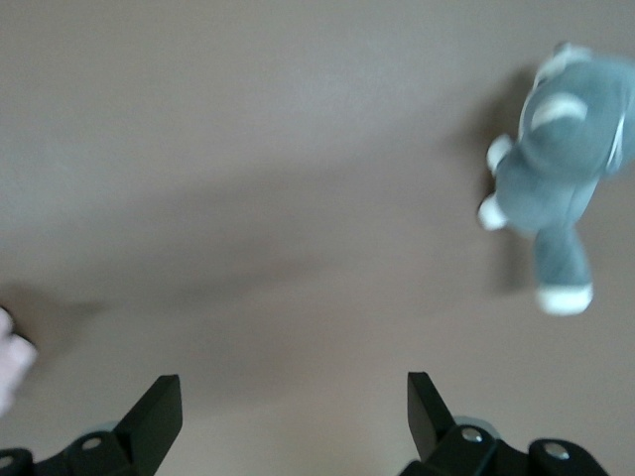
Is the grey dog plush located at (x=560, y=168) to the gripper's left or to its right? right
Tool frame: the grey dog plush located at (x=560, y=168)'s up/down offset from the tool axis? 4.1 inches up
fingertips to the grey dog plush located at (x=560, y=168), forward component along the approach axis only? 8.4 inches
